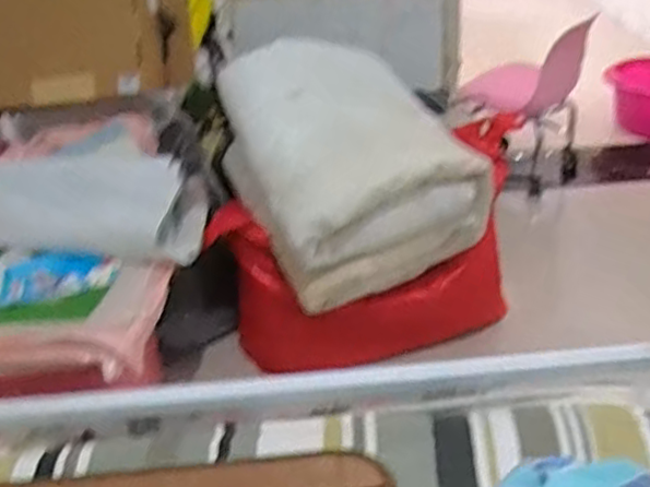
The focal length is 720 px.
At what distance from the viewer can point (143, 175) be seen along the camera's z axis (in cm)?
140.3

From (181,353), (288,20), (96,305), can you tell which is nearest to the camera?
(96,305)

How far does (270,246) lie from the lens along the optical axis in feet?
4.36

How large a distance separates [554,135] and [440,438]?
1561 millimetres

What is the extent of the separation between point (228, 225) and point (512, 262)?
3.577 ft

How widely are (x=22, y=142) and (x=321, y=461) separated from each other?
1043mm

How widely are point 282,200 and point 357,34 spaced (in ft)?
2.40

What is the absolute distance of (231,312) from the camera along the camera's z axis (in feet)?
5.31

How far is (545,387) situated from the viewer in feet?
2.69

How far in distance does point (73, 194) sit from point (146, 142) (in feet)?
0.57

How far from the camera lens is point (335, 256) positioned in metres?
1.25

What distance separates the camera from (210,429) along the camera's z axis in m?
0.82

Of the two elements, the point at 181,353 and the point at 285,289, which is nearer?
the point at 285,289

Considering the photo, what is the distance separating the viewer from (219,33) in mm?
1751

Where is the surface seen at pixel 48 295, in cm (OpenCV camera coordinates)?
(-45.3, 8.5, 119.6)

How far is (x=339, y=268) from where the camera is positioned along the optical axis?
50.09 inches

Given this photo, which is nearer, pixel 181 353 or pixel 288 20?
pixel 181 353

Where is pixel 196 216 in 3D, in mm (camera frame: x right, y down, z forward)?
(-225, -47, 1262)

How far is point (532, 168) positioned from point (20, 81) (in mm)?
1424

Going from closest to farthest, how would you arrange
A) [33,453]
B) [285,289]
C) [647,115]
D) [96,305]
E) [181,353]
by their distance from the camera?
[33,453] → [96,305] → [285,289] → [181,353] → [647,115]

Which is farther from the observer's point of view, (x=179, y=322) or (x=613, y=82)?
(x=613, y=82)

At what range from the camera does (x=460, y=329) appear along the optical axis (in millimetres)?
1535

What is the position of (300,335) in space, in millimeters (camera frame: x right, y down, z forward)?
(-46, 178, 1384)
